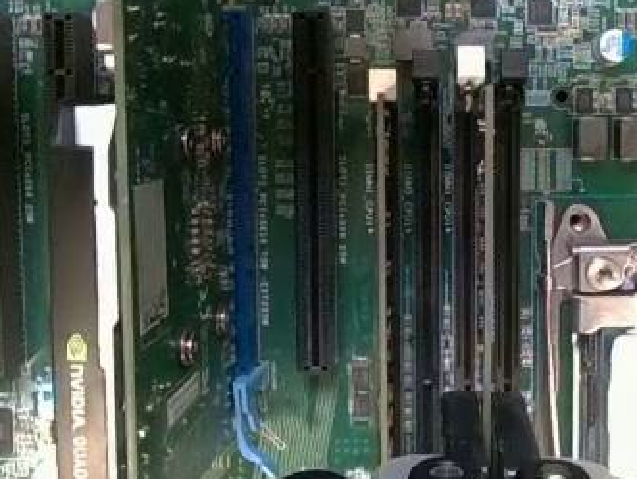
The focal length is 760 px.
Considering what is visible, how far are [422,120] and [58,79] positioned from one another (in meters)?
0.09

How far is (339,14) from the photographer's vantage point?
19.0cm

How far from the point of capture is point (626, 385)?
0.19 meters

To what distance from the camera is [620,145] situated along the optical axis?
0.18m

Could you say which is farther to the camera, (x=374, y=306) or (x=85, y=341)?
(x=374, y=306)

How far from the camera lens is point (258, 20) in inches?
7.60

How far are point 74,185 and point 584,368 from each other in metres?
0.13

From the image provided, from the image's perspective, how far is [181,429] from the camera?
158 mm

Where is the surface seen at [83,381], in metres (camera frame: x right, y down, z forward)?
(-0.039, 0.024, 0.136)

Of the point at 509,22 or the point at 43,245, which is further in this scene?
the point at 43,245

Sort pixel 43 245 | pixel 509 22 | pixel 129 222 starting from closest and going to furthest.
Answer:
pixel 129 222 < pixel 509 22 < pixel 43 245

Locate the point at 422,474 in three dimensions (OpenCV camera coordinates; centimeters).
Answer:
(1.5, 3.4, 11.1)

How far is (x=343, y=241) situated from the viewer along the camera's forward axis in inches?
7.77

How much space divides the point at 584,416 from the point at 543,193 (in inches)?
2.30

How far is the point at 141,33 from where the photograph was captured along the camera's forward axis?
13.2cm

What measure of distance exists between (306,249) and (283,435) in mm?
51

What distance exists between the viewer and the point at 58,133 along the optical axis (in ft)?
0.44

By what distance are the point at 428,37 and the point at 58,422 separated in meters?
0.12

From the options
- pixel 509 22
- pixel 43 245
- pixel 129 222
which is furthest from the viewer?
pixel 43 245

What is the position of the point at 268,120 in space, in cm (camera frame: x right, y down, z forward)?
(-1.2, -3.1, 19.6)

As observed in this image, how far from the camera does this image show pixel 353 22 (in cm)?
19.0

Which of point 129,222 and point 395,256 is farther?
point 395,256

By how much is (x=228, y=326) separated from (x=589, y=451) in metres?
0.10
